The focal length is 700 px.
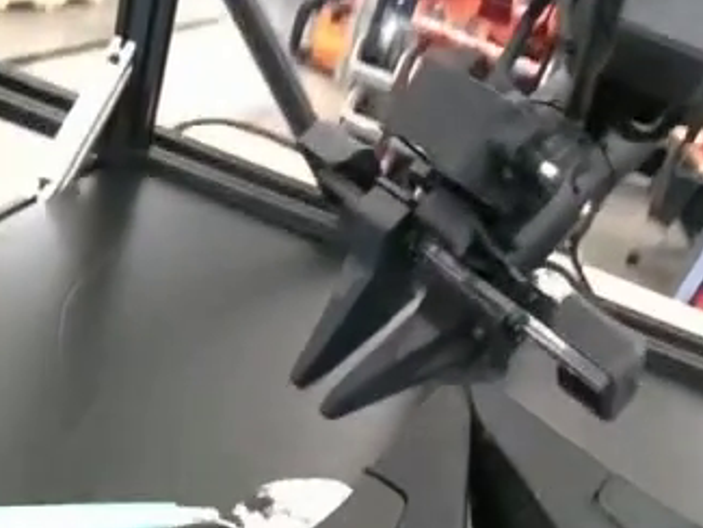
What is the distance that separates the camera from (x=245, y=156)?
687 mm

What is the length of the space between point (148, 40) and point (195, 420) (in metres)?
0.344

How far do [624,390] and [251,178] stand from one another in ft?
1.496

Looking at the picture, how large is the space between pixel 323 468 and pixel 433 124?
0.212 metres

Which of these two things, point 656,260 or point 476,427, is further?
point 656,260

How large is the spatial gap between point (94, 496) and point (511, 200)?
22.7cm

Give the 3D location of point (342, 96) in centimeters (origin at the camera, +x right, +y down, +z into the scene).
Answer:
(-2.3, -53.2, 226.0)

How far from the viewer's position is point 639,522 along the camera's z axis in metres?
0.060

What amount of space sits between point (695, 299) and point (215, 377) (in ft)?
8.193

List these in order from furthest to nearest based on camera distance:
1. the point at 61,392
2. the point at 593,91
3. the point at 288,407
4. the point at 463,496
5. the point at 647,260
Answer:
the point at 647,260, the point at 288,407, the point at 61,392, the point at 593,91, the point at 463,496

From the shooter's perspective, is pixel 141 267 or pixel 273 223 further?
pixel 273 223

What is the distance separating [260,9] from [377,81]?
1667 mm

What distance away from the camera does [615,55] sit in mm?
244

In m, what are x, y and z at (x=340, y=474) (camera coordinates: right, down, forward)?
(-0.005, 0.115, 0.379)

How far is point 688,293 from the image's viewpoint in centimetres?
246.9

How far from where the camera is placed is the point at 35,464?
0.326 meters

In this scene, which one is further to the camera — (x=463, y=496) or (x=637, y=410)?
(x=637, y=410)

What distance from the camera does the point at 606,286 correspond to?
0.694 m

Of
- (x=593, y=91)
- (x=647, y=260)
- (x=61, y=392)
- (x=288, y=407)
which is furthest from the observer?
(x=647, y=260)

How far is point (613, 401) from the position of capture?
25.6cm

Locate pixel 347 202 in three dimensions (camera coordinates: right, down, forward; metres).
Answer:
(-0.001, -0.027, 0.313)

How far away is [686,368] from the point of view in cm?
59.6

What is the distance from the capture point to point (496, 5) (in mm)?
2037
